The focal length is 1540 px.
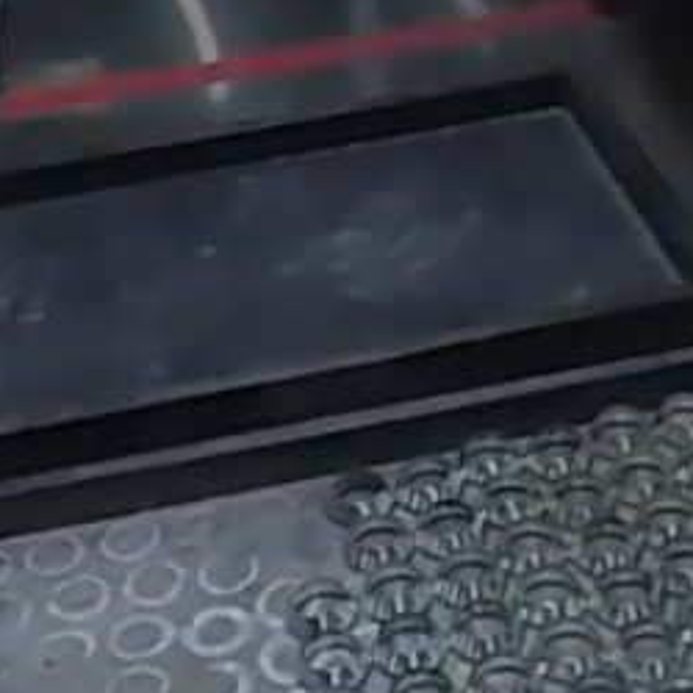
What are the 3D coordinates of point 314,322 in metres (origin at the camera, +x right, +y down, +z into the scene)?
(-0.023, -0.017, 1.119)

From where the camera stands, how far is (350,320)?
1.118 m

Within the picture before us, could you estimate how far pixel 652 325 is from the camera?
3.197 ft

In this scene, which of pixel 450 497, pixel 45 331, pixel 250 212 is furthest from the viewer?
pixel 250 212

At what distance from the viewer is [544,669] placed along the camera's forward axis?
78.6 centimetres

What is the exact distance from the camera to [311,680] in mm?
800

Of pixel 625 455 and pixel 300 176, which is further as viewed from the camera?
pixel 300 176

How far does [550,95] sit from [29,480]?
0.643m

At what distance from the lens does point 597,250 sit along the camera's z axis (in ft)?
3.745

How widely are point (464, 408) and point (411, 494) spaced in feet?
0.235

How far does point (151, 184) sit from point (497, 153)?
296 mm

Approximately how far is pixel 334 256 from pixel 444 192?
12.7 cm

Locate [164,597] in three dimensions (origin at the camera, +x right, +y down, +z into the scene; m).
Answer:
(-0.103, 0.143, 0.879)

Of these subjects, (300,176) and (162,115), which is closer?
(300,176)

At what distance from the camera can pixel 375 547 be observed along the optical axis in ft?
2.879

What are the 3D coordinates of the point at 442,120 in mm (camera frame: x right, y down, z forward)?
(82, -192, 1328)

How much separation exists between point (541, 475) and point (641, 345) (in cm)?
11.5

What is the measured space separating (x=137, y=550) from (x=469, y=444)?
20.9 cm

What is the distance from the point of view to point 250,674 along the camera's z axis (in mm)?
816

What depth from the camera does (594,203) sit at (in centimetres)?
121.3

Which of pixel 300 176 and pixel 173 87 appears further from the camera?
pixel 173 87

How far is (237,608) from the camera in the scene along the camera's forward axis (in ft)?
2.822

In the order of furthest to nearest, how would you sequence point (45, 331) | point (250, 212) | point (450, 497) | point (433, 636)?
point (250, 212) > point (45, 331) > point (450, 497) > point (433, 636)
